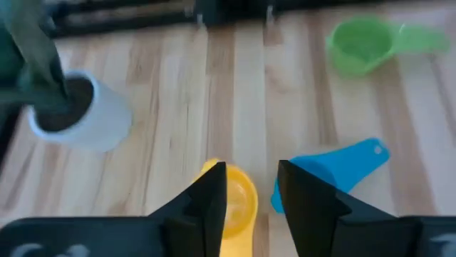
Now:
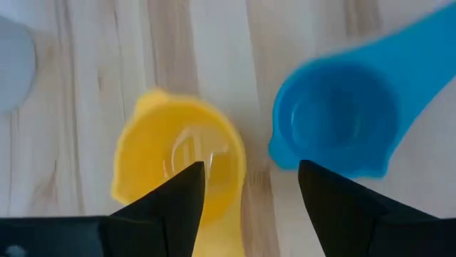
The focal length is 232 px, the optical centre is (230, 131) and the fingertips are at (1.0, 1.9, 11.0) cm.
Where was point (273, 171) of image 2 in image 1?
[271, 215]
